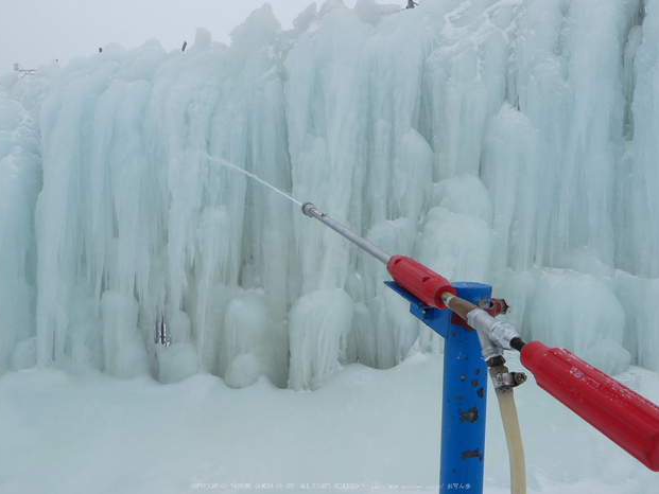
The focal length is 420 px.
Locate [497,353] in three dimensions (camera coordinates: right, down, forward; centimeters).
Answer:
(27, 18, 69)

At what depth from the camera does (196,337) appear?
3.59 metres

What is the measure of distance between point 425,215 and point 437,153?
1.66 ft

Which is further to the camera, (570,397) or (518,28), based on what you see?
(518,28)

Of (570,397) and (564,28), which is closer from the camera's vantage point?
(570,397)

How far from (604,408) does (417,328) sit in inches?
110

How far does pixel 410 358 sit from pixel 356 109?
1933 mm

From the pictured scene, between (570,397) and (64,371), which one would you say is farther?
(64,371)

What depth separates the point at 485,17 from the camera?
328 centimetres

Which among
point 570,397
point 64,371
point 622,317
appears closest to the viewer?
point 570,397

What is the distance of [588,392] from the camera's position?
1.74ft

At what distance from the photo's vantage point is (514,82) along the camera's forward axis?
319 centimetres

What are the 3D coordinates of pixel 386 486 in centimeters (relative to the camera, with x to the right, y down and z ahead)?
(29, 123, 214)

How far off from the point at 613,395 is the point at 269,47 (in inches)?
144

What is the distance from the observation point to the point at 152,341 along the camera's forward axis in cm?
379

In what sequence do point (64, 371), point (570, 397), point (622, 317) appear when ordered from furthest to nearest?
point (64, 371)
point (622, 317)
point (570, 397)

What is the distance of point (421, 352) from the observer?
3163 millimetres

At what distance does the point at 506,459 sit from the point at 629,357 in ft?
4.57

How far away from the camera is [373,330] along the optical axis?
3400mm

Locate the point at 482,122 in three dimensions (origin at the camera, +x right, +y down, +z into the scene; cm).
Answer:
(115, -94, 316)

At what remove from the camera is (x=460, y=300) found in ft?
2.55

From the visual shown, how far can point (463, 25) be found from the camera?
331cm

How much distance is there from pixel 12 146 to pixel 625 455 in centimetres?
509
